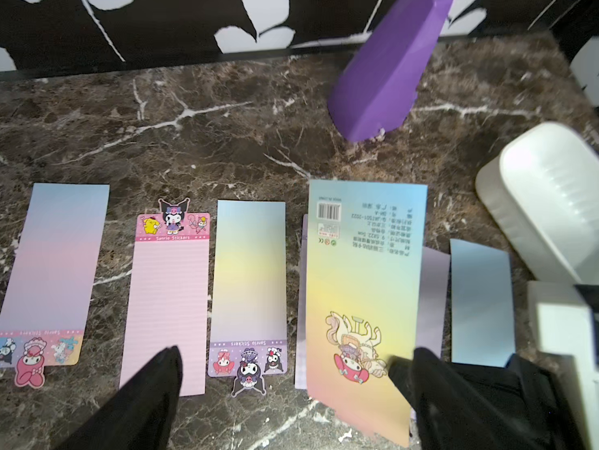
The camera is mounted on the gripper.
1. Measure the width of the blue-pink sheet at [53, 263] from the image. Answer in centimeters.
9.8 centimeters, roughly.
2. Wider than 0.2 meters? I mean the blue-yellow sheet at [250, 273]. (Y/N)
N
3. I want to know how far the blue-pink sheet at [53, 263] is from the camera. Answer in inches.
It's roughly 13.3 inches from the lens.
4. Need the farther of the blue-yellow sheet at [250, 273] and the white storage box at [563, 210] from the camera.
The white storage box is the more distant one.
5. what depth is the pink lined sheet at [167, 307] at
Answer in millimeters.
Close to 339 millimeters.
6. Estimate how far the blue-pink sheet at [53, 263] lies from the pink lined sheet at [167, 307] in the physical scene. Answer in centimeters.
Best guess: 15.0 centimeters.
